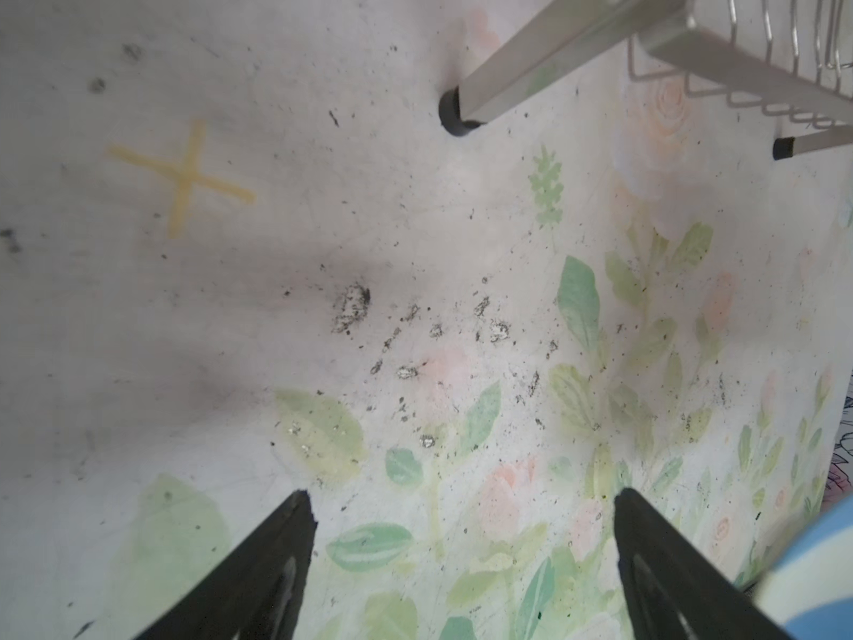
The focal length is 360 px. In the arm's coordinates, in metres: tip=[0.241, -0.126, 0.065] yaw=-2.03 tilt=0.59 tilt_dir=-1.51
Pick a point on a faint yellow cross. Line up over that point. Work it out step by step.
Faint yellow cross: at (182, 172)
Going straight down, the gripper lands at: (392, 416)
Error right in the picture: about -0.059 m
Error up in the picture: about 0.085 m
Picture right, in the arm's axes = (cos(yaw), sin(yaw)) = (cos(-2.03), sin(-2.03)) = (-0.443, -0.896)
Picture up, in the arm's axes = (-sin(yaw), cos(yaw)) = (0.896, -0.443)
Move = error right * picture right + error up * picture up = -0.059 * (-0.443, -0.896) + 0.085 * (0.896, -0.443) = (0.102, 0.015) m
New position = tip + move = (0.241, -0.126) + (0.102, 0.015) = (0.343, -0.111) m
Distance to move = sqrt(0.102^2 + 0.015^2) = 0.103 m
Lined up before the move (within 0.02 m)? 0.103 >= 0.02, so no
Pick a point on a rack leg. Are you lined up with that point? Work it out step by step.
Rack leg: at (576, 28)
Going straight down, the gripper lands at: (392, 416)
Error right in the picture: about 0.027 m
Error up in the picture: about 0.113 m
Picture right, in the arm's axes = (cos(yaw), sin(yaw)) = (cos(-2.03), sin(-2.03)) = (-0.443, -0.896)
Picture up, in the arm's axes = (-sin(yaw), cos(yaw)) = (0.896, -0.443)
Move = error right * picture right + error up * picture up = 0.027 * (-0.443, -0.896) + 0.113 * (0.896, -0.443) = (0.089, -0.074) m
New position = tip + move = (0.241, -0.126) + (0.089, -0.074) = (0.330, -0.200) m
Distance to move = sqrt(0.089^2 + (-0.074)^2) = 0.116 m
Lined up (within 0.02 m)? 0.116 >= 0.02, so no
